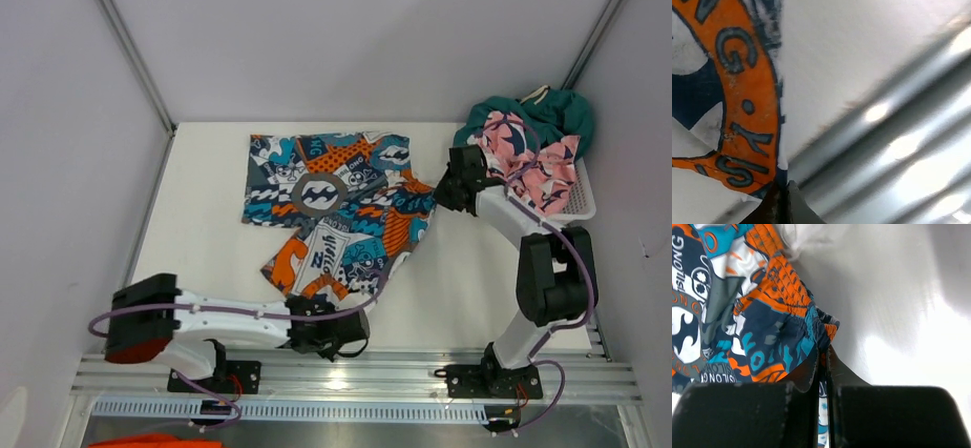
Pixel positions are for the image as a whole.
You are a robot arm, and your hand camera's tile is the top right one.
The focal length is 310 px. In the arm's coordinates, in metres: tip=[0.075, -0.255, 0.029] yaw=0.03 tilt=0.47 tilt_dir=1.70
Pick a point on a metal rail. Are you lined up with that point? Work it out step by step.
Metal rail: pixel (928, 139)
Spot straight below the gripper: (786, 161)
Error right in the picture ≈ 0.074 m
Error up in the picture ≈ 0.013 m
Picture right, in the arm's axes = (cos(yaw), sin(yaw)) = (cos(0.03), sin(0.03)) = (1.000, 0.030)
Picture up, in the arm's axes = (-sin(yaw), cos(yaw)) = (-0.030, 1.000)
Move = error right × picture right + error up × picture up = 0.074 × (1.000, 0.030) + 0.013 × (-0.030, 1.000) = (0.074, 0.015) m
Goal = tip + move = (0.075, -0.255) + (0.074, 0.015) = (0.149, -0.240) m
Distance to move = √(0.074² + 0.015²) = 0.076 m
Lined up (within 0.02 m)? 0.076 ≥ 0.02, so no
